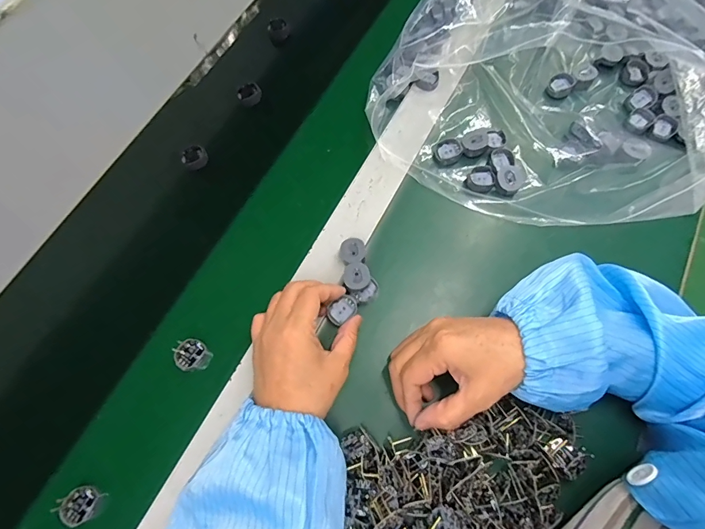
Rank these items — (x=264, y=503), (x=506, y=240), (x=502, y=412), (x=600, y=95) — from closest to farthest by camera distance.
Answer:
(x=264, y=503), (x=502, y=412), (x=506, y=240), (x=600, y=95)

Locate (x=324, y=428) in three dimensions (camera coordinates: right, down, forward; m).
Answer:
(-0.021, 0.121, 0.290)

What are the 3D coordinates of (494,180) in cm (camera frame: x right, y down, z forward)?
(15.2, -9.0, 42.1)

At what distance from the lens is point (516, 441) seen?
33.4cm

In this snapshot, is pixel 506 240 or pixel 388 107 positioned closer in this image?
pixel 506 240

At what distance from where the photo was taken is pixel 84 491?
339 mm

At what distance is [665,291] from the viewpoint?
1.222ft

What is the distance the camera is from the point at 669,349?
0.298m

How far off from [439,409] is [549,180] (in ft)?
0.909

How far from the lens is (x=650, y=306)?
0.314 meters

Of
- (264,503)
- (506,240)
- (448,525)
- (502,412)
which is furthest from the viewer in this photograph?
(506,240)

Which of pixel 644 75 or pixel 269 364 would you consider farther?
pixel 644 75

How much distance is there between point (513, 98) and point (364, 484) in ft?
1.420

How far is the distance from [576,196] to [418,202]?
0.535ft

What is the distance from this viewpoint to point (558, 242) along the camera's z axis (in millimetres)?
408

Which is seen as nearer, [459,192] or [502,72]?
[459,192]

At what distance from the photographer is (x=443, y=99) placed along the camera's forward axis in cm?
46.7

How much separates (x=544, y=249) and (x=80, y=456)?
0.495 m

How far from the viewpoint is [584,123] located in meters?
0.425

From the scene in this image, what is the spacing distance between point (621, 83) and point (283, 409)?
528 mm

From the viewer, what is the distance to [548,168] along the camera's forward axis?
0.430m

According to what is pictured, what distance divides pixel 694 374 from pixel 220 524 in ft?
1.210

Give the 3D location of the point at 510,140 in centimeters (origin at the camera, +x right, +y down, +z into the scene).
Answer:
(17.7, -13.9, 43.8)
